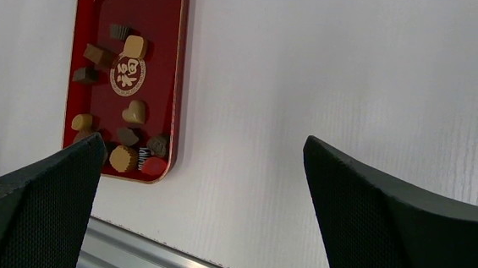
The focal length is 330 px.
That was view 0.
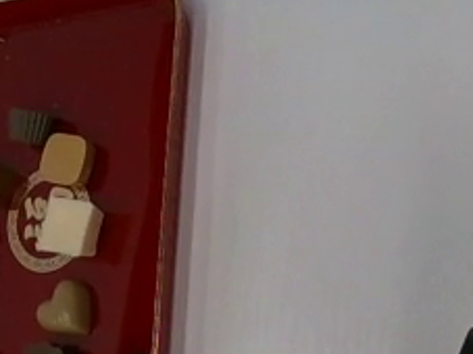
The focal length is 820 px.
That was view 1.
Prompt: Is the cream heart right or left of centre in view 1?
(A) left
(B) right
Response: A

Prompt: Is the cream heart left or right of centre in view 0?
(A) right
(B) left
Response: B

